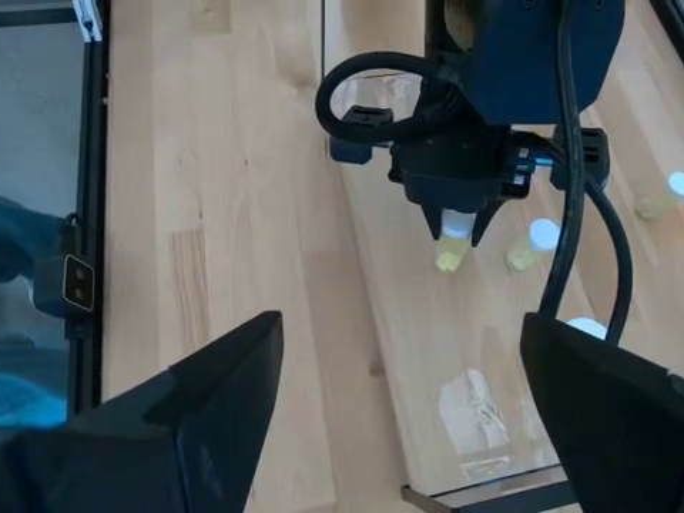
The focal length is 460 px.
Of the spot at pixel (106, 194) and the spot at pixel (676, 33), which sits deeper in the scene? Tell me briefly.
That would be the spot at pixel (676, 33).
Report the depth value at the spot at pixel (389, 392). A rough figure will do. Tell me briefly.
I'd estimate 39 centimeters.
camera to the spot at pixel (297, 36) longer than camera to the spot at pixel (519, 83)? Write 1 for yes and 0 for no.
1
